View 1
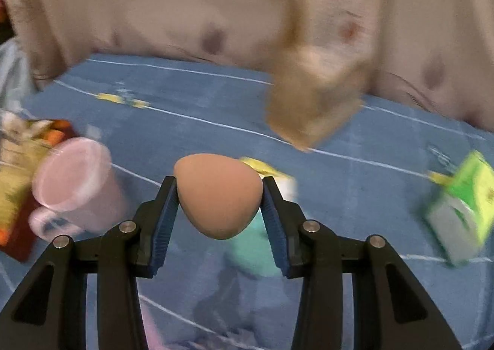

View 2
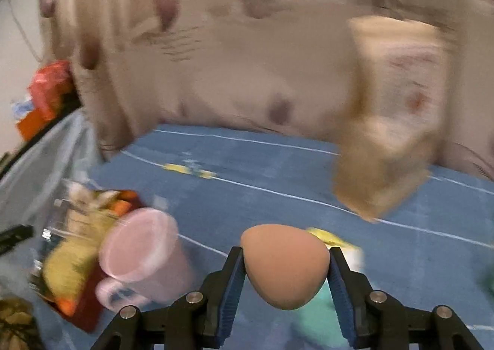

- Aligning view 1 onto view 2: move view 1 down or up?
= down
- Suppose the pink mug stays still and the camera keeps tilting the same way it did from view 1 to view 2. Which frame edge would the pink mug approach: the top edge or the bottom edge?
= the bottom edge
